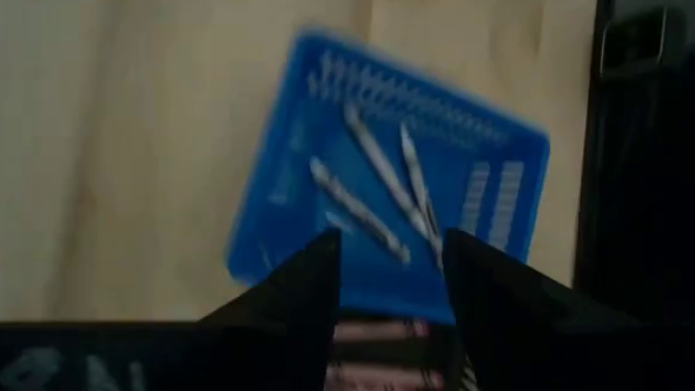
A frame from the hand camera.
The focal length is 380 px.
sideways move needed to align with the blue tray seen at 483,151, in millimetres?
65 millimetres right to line up with the blue tray seen at 483,151.
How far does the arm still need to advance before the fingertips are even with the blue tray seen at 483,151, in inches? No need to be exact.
5 inches more.
